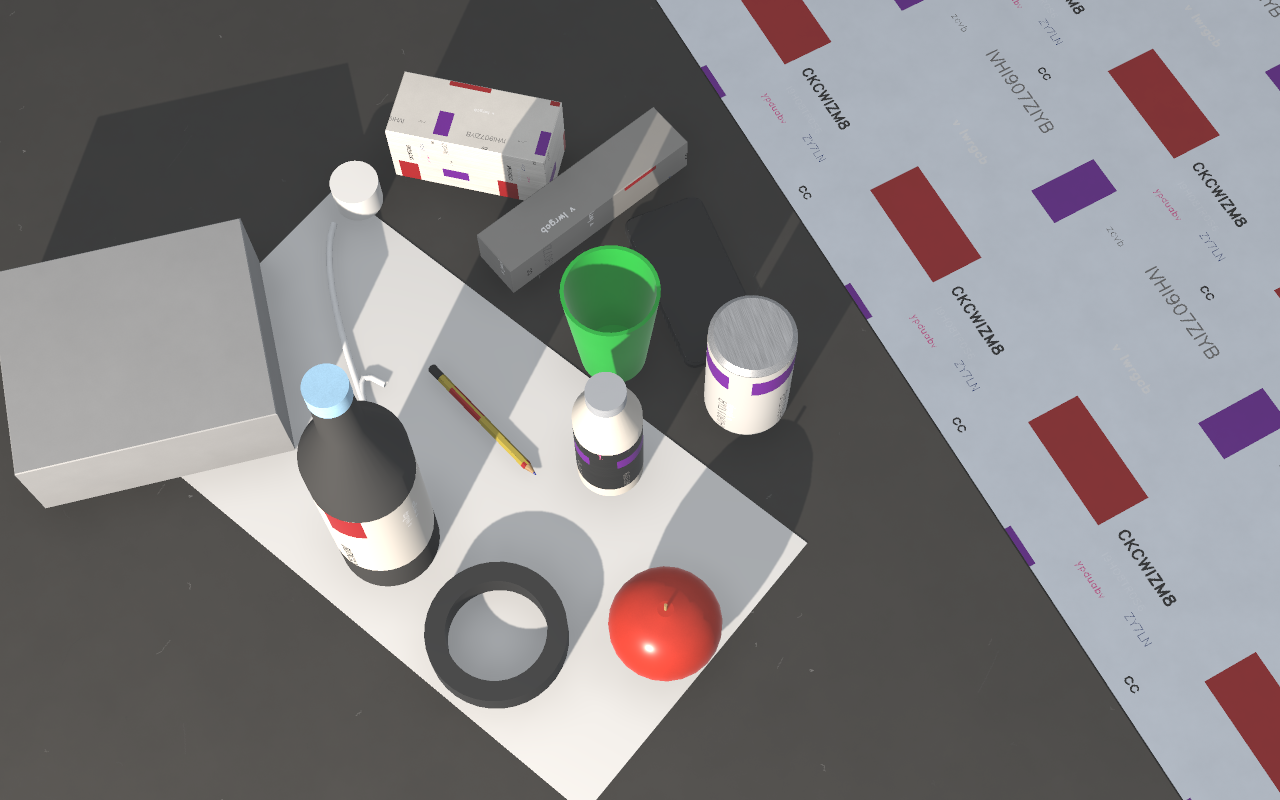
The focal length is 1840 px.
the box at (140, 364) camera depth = 1.4 meters
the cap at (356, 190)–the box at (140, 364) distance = 0.2 meters
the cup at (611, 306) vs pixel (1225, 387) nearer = the cup at (611, 306)
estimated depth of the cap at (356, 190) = 1.5 meters
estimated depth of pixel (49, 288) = 1.4 meters
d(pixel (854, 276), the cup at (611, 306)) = 0.9 meters
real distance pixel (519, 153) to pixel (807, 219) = 0.9 meters
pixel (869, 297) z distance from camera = 2.3 meters
